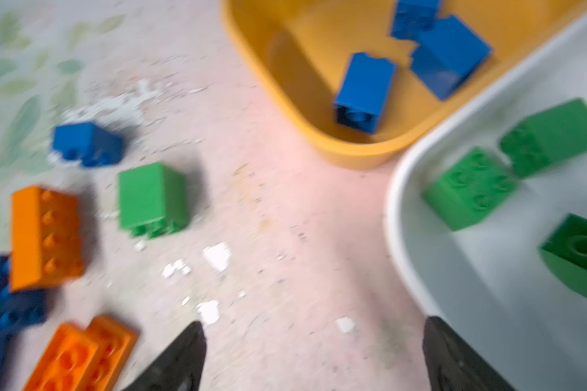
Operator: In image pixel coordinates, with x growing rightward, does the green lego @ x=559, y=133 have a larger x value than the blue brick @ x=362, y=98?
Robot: Yes.
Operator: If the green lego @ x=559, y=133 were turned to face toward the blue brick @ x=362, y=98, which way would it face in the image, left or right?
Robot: Left.
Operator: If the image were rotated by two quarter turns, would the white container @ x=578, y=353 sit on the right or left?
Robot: Left.
